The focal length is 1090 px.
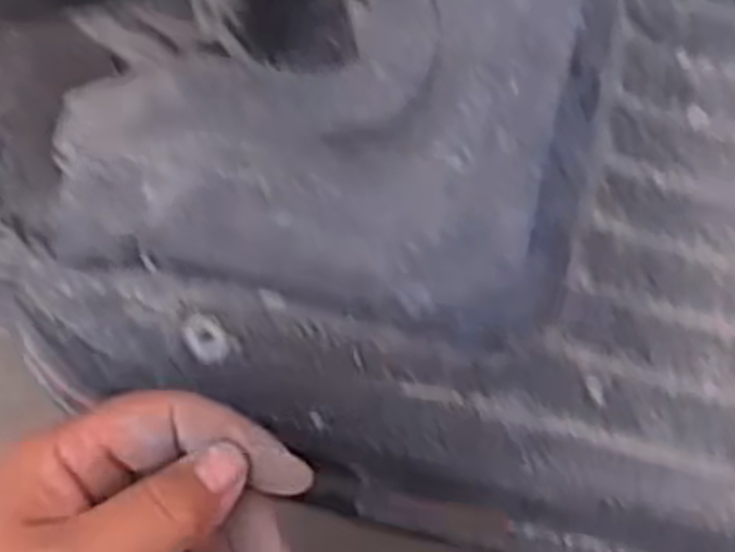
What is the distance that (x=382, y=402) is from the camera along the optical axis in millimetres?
369

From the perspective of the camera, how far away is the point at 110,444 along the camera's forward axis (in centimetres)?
29.7

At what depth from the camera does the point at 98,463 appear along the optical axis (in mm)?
296

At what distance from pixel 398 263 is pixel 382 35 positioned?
0.237ft

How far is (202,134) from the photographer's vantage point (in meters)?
0.35

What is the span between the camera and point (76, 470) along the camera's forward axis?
293 mm

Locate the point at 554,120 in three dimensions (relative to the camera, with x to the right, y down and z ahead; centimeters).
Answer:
(6.2, -5.1, 38.4)

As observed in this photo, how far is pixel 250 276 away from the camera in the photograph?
0.35m

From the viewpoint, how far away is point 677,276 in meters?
0.40

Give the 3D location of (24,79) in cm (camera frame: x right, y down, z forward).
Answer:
(-13.3, -7.4, 42.5)

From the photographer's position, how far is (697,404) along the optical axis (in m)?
0.38

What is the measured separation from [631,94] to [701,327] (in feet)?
0.29

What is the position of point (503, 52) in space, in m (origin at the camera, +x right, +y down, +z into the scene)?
(0.044, -0.073, 0.386)

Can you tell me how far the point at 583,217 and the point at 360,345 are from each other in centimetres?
9.3

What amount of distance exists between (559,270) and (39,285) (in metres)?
0.18

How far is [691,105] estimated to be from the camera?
42.2 centimetres
